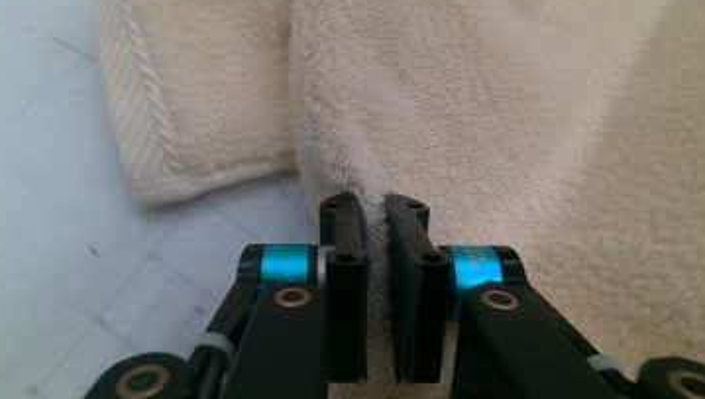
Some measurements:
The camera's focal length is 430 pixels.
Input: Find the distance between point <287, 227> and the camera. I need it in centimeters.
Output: Depth: 10.1 centimeters.
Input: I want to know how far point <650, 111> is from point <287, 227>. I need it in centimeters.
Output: Roughly 12.0 centimeters.
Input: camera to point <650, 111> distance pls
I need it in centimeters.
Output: About 13.9 centimeters.
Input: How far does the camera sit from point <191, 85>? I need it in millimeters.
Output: The camera is 103 millimeters from point <191, 85>.
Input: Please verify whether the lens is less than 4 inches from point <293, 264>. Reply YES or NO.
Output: YES
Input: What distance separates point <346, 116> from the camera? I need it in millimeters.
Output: Somewhere near 108 millimeters.
